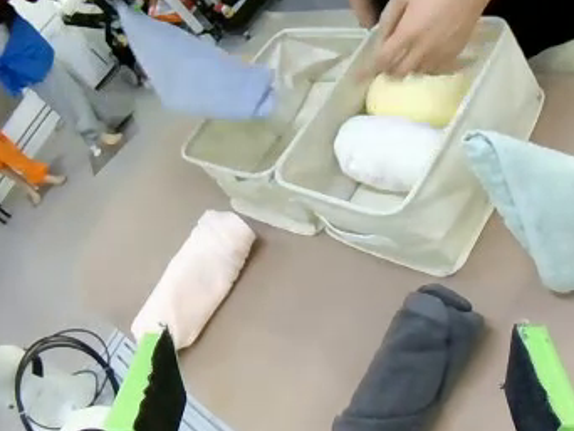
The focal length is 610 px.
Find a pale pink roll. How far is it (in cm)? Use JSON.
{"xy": [195, 275], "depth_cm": 82.5}
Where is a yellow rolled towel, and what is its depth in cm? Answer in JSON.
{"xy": [418, 98], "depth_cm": 76.5}
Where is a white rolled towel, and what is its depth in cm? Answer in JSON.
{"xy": [383, 150], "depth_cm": 74.8}
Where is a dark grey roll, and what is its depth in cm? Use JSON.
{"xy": [403, 386], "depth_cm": 55.5}
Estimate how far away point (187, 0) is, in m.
3.308
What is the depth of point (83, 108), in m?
3.322
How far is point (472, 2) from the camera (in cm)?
60.6
